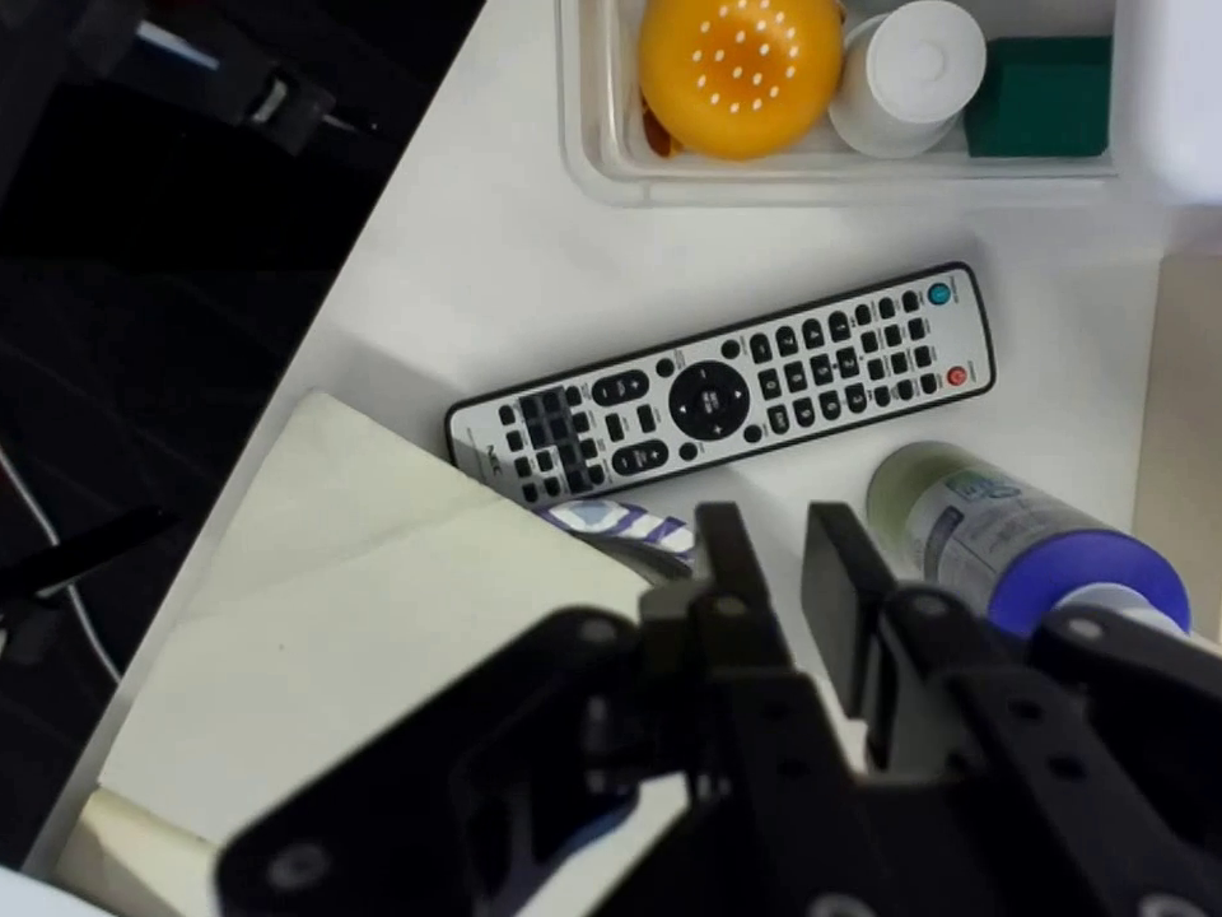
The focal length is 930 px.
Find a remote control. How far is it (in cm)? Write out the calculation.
Position in the image: (712, 391)
Endpoints: (462, 470), (986, 322)
Size in pixels = √((986 - 462)² + (470 - 322)²) = 544 px
Actual size ≈ 20.9 cm
Depth = focal length · actual size / size in pixels = 930 · 20.9 / 544 = 35.7 cm
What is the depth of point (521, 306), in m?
0.367
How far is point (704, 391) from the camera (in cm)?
36.2
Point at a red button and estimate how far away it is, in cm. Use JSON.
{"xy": [957, 376], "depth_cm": 36.0}
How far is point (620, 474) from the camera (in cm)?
36.7
